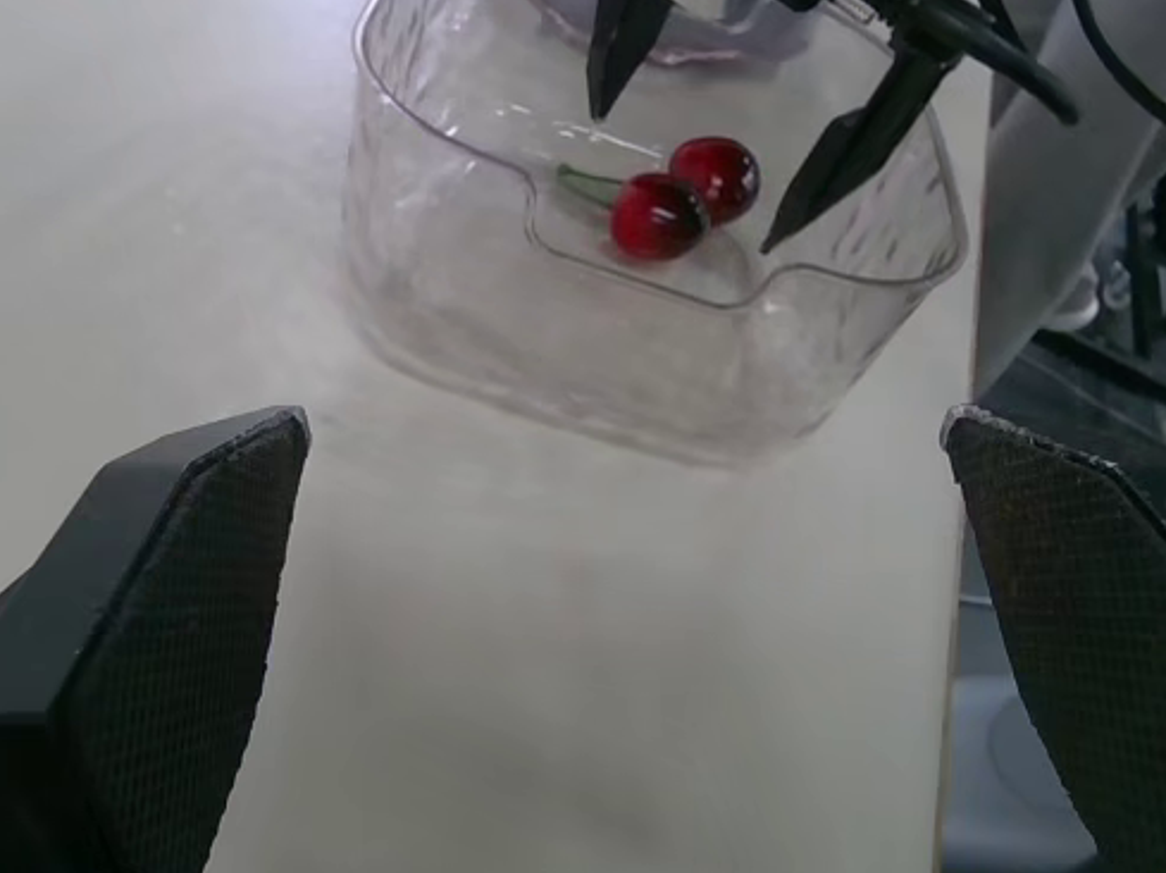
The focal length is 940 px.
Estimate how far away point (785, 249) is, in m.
0.329
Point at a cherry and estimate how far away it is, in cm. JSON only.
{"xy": [718, 165], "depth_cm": 30.7}
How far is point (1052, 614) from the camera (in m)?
0.080
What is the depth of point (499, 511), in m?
0.225
